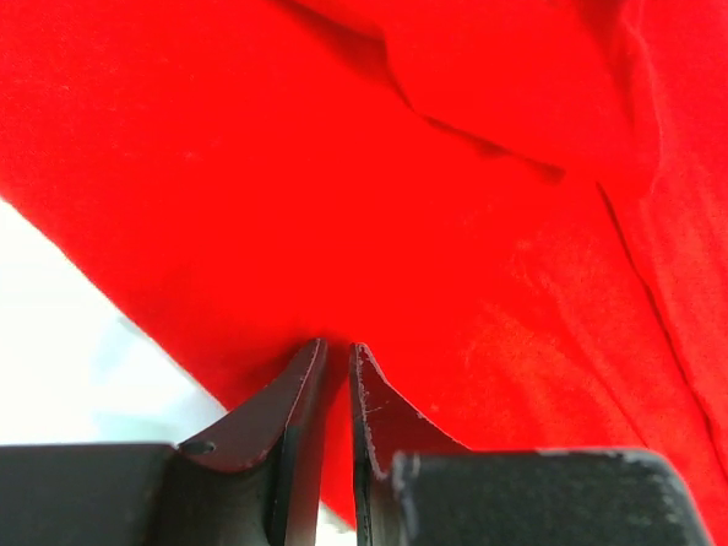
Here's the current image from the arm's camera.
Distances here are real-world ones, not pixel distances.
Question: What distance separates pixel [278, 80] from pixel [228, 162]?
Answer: ~28 millimeters

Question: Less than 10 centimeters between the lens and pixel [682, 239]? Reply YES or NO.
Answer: NO

